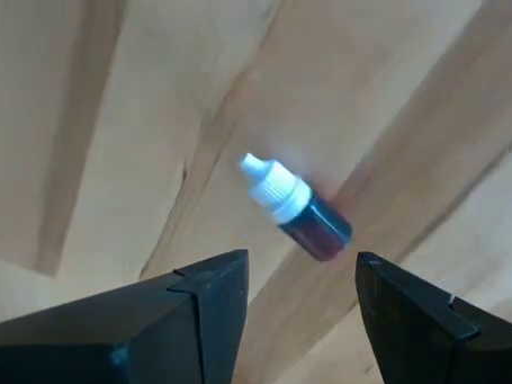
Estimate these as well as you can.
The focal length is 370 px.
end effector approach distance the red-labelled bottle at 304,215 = 1.8 cm.
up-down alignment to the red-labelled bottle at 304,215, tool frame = Up 0.9 cm.
